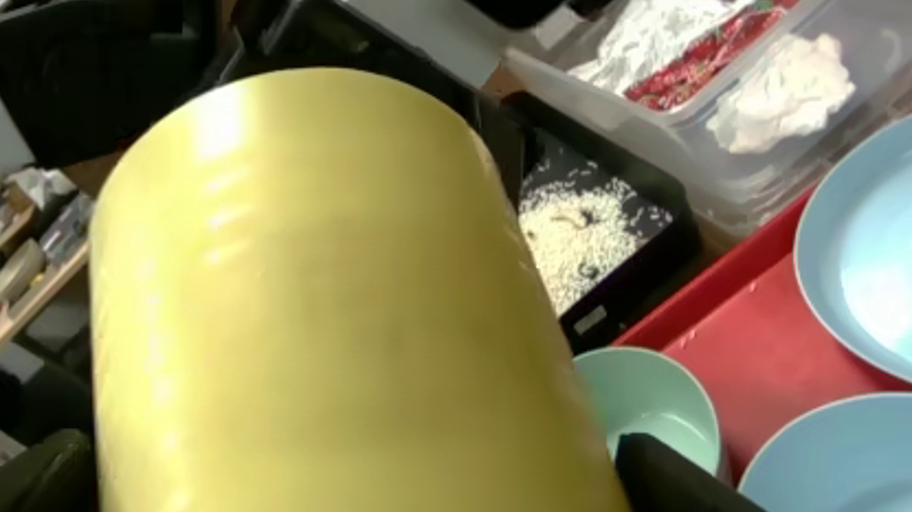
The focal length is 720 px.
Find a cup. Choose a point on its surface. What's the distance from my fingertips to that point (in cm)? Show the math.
Where the fingertips would meet: pixel (351, 466), depth ≈ 9.5 cm
Cup: pixel (341, 317), depth ≈ 7.9 cm
Ahead = object depth − fingertip depth = 7.9 − 9.5 = -1.6 cm
Right of the fingertips ≈ -0.1 cm
Down from the fingertips ≈ -2.2 cm
Straight-line distance = √(ahead² + right² + down²) = √((-1.6)² + (-0.1)² + (-2.2)²) = 2.7 cm
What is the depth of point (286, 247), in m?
0.084
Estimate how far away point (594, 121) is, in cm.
52.2
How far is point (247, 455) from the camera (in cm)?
7.3
